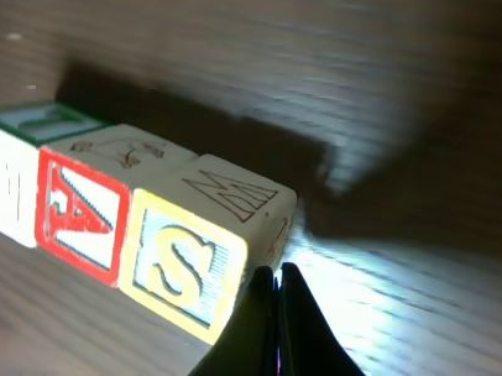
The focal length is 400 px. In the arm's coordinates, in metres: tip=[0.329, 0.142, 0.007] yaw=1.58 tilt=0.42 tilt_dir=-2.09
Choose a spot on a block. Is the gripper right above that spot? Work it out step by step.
Block: pixel (5, 130)
Where the gripper would land: (294, 262)
Error right in the image: about -0.070 m
Error up in the image: about 0.038 m
Image right, in the arm's axes = (cos(yaw), sin(yaw)) = (cos(1.58), sin(1.58)) = (-0.009, 1.000)
Image up, in the arm's axes = (-sin(yaw), cos(yaw)) = (-1.000, -0.009)
Move = error right * image right + error up * image up = -0.070 * (-0.009, 1.000) + 0.038 * (-1.000, -0.009) = (-0.037, -0.070) m
Goal = tip + move = (0.329, 0.142) + (-0.037, -0.070) = (0.292, 0.072) m
Length of the move = sqrt((-0.037)^2 + (-0.070)^2) = 0.079 m
Lined up (within 0.02 m)? 0.079 >= 0.02, so no
